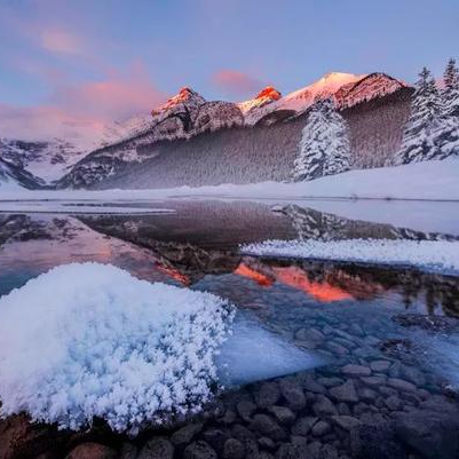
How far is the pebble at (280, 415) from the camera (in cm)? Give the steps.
Endpoints: (273, 405), (291, 422)
Actual span ≈ 27.0 cm
Span in the image = √((291 - 273)² + (422 - 405)²) = 25 px
Focal length ≈ 370 px
Distance from the camera = focal length · actual span / span in the image = 370 · 27.0 / 25 = 399.6 cm
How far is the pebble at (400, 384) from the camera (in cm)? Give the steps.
Endpoints: (387, 380), (416, 388)
Actual span ≈ 37.6 cm
Span in the image = √((416 - 387)² + (388 - 380)²) = 30 px
Distance from the camera = focal length · actual span / span in the image = 370 · 37.6 / 30 = 463.7 cm
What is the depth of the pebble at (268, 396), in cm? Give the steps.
Endpoints: (254, 395), (280, 395)
Actual span ≈ 31.3 cm
Span in the image = 280 - 254 = 26 px
Distance from the camera = focal length · actual span / span in the image = 370 · 31.3 / 26 = 445.4 cm
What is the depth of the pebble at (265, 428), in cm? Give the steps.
Endpoints: (251, 418), (285, 436)
Actual span ≈ 39.3 cm
Span in the image = √((285 - 251)² + (436 - 418)²) = 38 px
Distance from the camera = focal length · actual span / span in the image = 370 · 39.3 / 38 = 382.7 cm
